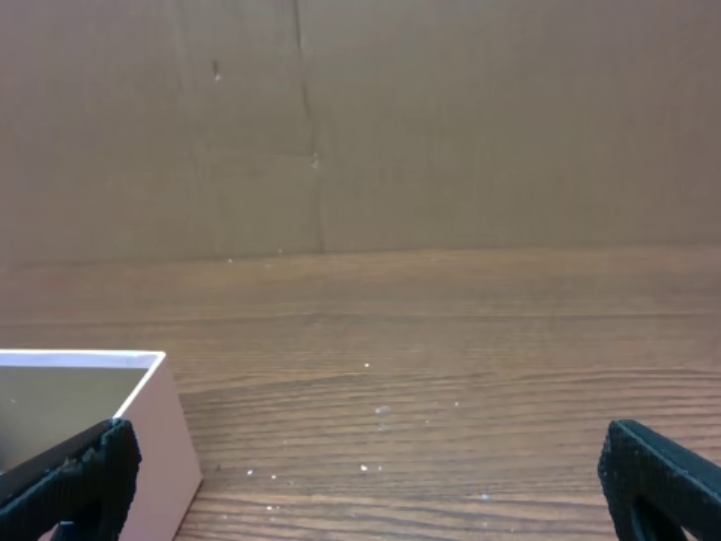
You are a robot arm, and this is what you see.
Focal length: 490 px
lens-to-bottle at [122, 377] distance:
No bottle in this image.
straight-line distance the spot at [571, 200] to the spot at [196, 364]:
46.2 cm.
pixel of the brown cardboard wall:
[335, 122]
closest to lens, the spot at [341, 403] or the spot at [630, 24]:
The spot at [341, 403].
